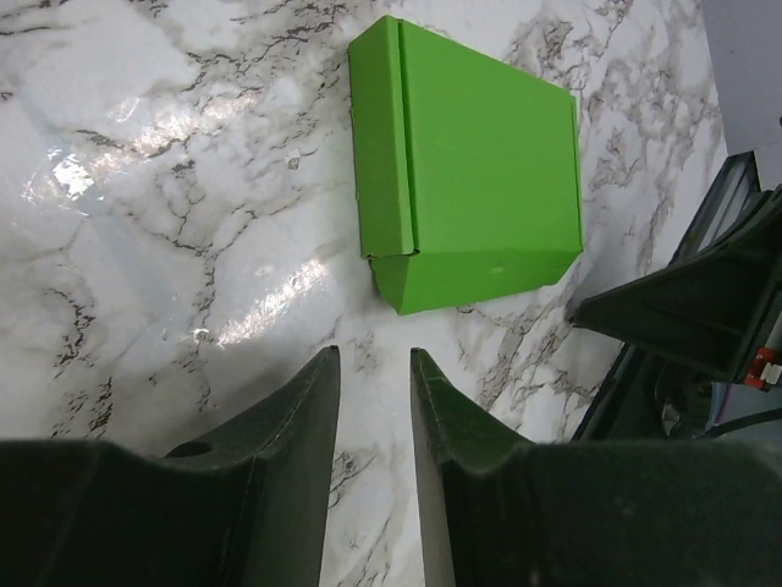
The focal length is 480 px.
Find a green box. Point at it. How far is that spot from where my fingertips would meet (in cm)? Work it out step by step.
Where the fingertips would meet: pixel (373, 359), depth ≈ 14.9 cm
Green box: pixel (466, 141), depth ≈ 18.3 cm
Ahead = object depth − fingertip depth = 18.3 − 14.9 = 3.4 cm
Right of the fingertips ≈ 3.4 cm
Down from the fingertips ≈ -7.9 cm
Distance = √(ahead² + right² + down²) = √(3.4² + 3.4² + (-7.9)²) = 9.2 cm
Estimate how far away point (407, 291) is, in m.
0.17
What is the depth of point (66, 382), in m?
0.12
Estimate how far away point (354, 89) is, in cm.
17.4
